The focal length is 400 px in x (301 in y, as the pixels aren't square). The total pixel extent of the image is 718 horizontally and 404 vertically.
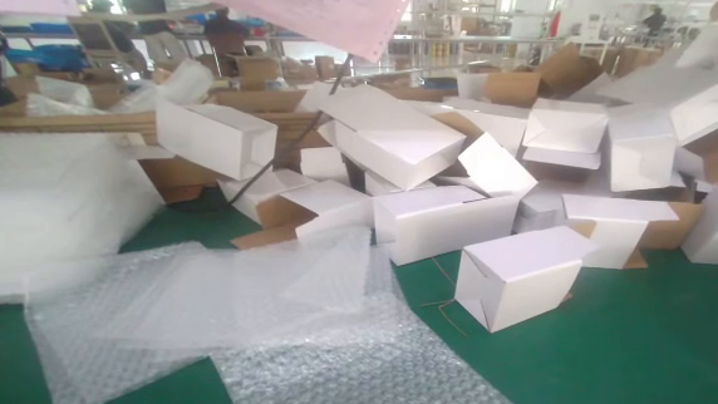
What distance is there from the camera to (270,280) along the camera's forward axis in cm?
47.1

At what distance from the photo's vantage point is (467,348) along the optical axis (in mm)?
400

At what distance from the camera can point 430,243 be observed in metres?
0.527

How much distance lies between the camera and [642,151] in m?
0.492

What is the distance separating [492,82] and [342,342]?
683mm

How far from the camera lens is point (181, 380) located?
38.1 cm

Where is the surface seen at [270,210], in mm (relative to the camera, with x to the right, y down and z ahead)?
(-130, 21, 651)

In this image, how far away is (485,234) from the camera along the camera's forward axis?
0.551 meters

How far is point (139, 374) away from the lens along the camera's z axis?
15.41 inches

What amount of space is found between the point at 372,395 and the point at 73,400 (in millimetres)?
260

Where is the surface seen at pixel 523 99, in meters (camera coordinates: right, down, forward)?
(0.328, -0.266, 0.774)

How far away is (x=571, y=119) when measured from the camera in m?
0.554

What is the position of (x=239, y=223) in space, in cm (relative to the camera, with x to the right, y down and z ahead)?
(-21.8, 5.8, 80.9)

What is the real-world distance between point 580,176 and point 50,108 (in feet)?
2.730

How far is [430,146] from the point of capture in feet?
1.679
